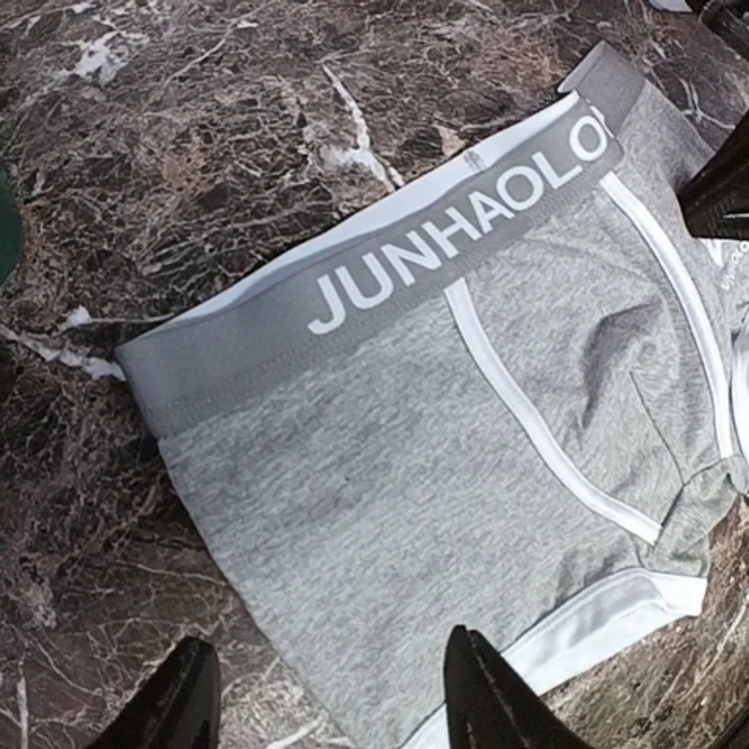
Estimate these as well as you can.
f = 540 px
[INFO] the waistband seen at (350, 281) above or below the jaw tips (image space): Above
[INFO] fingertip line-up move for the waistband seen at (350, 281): Right by 0.007 m / up by 0.042 m
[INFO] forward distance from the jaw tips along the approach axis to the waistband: 0.122 m
